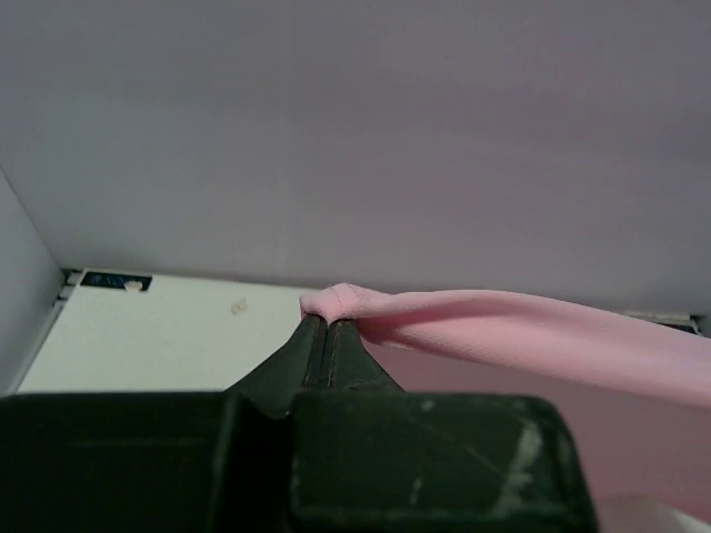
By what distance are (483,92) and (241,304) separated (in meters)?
0.473

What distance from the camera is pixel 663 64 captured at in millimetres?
479

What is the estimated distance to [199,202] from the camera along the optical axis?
623mm

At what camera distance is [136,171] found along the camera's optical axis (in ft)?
1.911

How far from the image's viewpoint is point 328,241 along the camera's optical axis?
0.677 m

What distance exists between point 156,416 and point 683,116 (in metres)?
0.678

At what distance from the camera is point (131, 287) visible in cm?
71.1

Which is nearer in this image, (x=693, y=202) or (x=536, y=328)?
(x=536, y=328)

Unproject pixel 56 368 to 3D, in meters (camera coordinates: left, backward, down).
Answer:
(0.408, -0.606, 0.137)

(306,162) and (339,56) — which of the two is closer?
(339,56)

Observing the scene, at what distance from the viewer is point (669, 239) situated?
676mm

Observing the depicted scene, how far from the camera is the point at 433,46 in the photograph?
46.5 centimetres

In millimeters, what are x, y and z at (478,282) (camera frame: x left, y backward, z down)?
(-225, -747, 20)

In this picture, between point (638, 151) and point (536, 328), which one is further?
point (638, 151)

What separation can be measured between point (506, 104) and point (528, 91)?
0.027 metres

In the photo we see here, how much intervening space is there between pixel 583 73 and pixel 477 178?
16.9cm

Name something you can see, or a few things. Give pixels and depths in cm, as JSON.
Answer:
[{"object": "pink fabric", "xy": [501, 328], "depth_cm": 17.1}]

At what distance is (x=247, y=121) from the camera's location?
0.531 meters
